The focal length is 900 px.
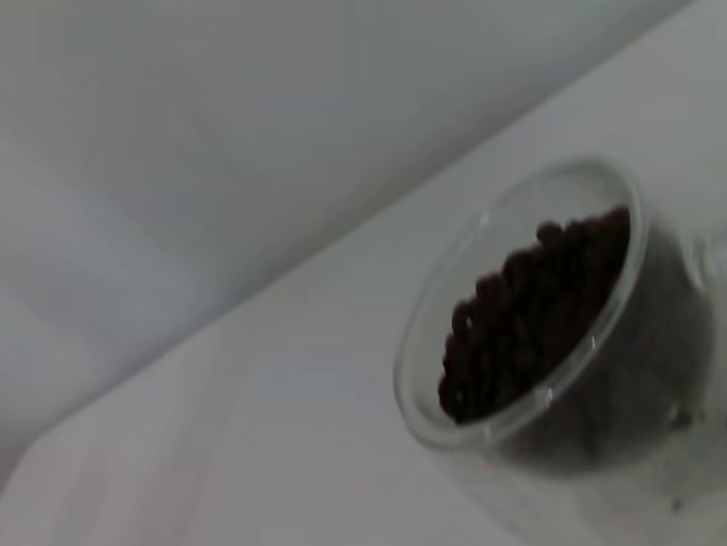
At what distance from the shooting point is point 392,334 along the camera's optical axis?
17.09 inches

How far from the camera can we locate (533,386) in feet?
0.752

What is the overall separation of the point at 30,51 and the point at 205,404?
0.769 ft

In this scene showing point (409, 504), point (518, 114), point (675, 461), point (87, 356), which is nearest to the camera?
point (675, 461)

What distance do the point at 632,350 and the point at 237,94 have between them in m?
0.348

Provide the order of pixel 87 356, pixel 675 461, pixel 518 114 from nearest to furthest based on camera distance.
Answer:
pixel 675 461
pixel 518 114
pixel 87 356

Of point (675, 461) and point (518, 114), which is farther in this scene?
point (518, 114)

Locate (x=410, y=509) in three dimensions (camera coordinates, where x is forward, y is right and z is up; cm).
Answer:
(34.7, 1.8, -9.0)

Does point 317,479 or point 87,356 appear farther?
point 87,356

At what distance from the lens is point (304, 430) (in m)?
0.452

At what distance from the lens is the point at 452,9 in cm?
44.8

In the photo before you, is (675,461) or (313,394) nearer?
(675,461)

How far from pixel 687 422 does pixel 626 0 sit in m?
0.270

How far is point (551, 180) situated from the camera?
10.11 inches

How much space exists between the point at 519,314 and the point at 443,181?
24.6cm

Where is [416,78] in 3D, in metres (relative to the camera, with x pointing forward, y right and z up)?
(0.481, 0.028, 0.104)

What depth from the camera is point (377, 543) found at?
13.83 inches

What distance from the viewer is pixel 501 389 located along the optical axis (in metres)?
0.238

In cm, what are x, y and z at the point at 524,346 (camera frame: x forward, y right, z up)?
(24.1, 4.3, -2.0)

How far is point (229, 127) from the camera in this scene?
525mm

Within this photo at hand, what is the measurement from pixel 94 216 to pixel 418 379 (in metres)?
0.402

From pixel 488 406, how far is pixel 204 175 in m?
0.358

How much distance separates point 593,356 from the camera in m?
0.203
